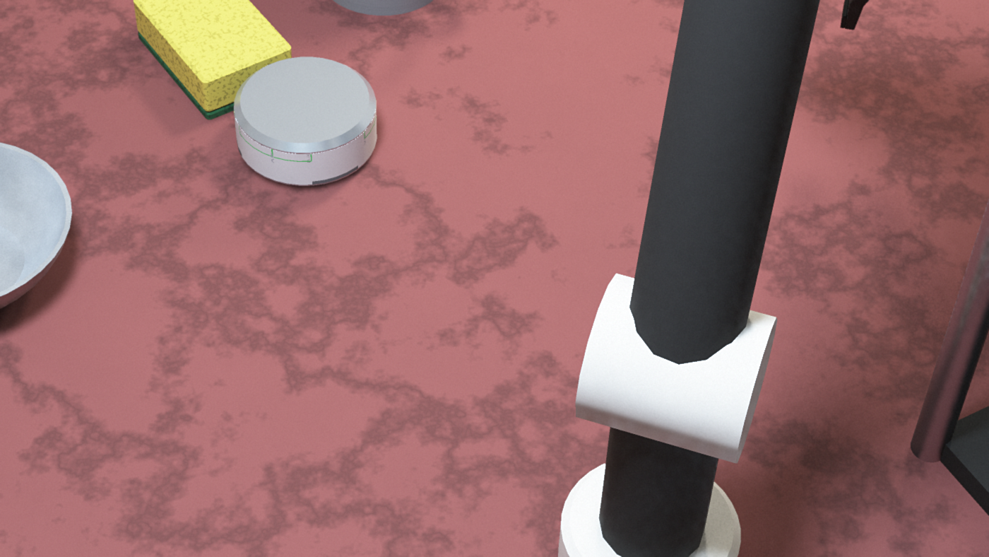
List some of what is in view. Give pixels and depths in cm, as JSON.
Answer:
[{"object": "sponge", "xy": [209, 47], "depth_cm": 114.7}]

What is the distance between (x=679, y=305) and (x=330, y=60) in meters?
0.428

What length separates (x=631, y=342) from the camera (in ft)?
2.622

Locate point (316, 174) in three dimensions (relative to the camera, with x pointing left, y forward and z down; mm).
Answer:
(106, 1104, -61)

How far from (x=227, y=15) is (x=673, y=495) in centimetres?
48.0

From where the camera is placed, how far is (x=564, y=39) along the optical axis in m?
1.214

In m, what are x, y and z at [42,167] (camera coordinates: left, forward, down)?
(0.258, 1.064, -0.063)

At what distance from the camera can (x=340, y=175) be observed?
111.2cm

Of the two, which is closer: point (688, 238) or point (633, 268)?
point (688, 238)

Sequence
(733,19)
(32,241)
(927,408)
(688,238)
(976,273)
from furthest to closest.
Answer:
(32,241)
(927,408)
(976,273)
(688,238)
(733,19)

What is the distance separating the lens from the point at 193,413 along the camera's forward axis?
99.6 cm

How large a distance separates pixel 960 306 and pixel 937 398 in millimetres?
67

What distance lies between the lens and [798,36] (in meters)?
0.710

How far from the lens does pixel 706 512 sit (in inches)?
34.92

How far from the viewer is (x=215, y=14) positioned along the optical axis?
46.01 inches

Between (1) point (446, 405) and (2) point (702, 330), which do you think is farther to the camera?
(1) point (446, 405)

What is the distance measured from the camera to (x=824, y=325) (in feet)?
3.454

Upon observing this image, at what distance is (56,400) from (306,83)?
9.95 inches
